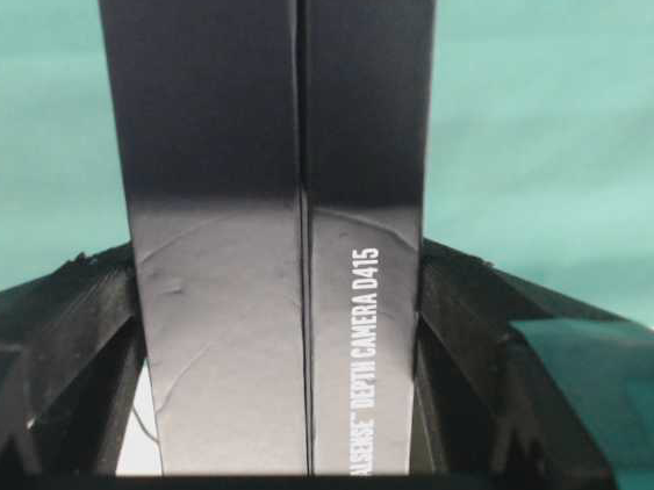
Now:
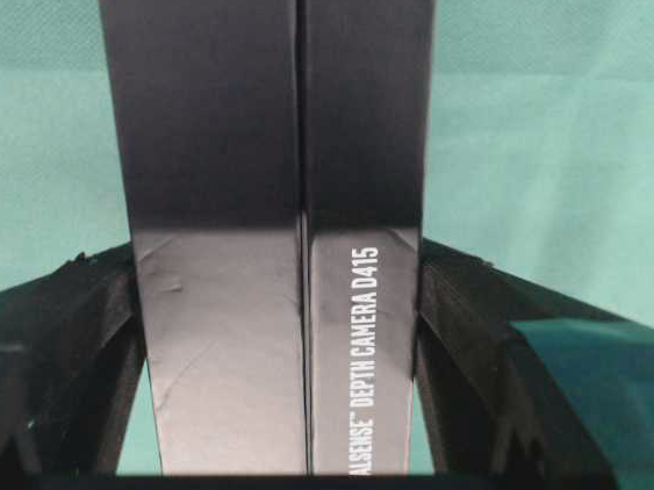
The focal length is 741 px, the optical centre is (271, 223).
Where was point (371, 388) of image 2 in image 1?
moved
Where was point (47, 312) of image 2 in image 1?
on the gripper
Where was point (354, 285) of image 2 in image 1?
moved
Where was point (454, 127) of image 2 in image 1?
hidden
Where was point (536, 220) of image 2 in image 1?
hidden
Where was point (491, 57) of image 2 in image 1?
hidden
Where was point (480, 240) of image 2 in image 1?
hidden
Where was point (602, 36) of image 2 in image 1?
hidden
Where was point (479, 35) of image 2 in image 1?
hidden
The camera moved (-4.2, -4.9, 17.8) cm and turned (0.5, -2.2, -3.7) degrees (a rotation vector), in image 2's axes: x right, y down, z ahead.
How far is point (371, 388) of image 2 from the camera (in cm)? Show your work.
In image 1: it moved, so can't triangulate
Depth by eye ≈ 14.2 cm
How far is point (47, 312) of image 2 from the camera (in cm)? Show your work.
In image 1: it moves with the camera, so can't triangulate
Depth by eye ≈ 11.3 cm
